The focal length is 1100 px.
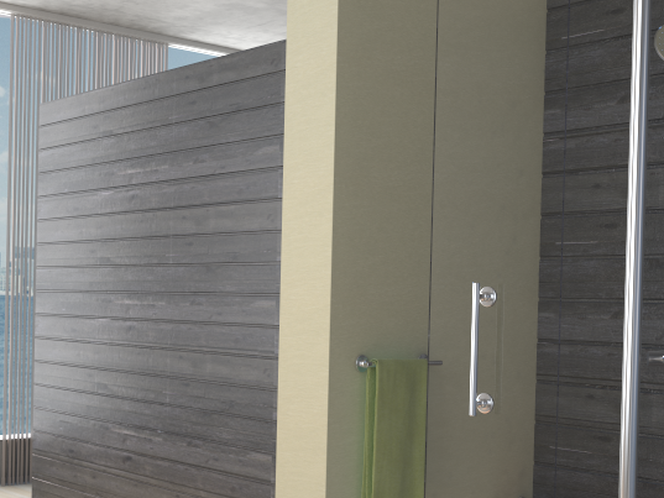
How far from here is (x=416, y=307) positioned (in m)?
3.07

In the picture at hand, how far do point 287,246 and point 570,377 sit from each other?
925 mm

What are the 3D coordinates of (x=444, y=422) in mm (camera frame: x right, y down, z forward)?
(262, 406, 2590)

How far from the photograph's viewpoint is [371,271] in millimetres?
2955

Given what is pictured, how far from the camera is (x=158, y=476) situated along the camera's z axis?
16.0 ft

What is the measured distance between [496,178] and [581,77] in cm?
29

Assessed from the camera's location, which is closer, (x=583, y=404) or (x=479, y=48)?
(x=583, y=404)

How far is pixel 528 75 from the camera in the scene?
248 centimetres

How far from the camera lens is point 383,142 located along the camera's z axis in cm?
300

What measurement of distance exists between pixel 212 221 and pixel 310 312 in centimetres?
186

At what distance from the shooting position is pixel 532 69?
2470mm

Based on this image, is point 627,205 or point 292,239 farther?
point 292,239

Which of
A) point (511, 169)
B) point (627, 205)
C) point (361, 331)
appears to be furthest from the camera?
point (361, 331)

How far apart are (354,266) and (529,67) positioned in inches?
28.4

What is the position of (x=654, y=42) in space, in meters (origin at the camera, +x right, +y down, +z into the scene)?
(0.64, -0.41, 2.31)

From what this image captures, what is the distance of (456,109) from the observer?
2.61 meters

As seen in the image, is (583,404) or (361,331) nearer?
(583,404)

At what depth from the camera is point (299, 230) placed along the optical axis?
9.67 feet

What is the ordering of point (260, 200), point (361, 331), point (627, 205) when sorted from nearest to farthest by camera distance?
point (627, 205) < point (361, 331) < point (260, 200)

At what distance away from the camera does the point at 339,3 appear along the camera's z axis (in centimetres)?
289

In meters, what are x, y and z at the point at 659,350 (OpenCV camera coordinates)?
(0.66, 0.21, 2.31)

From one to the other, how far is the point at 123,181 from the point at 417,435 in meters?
2.68

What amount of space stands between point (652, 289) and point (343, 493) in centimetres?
101
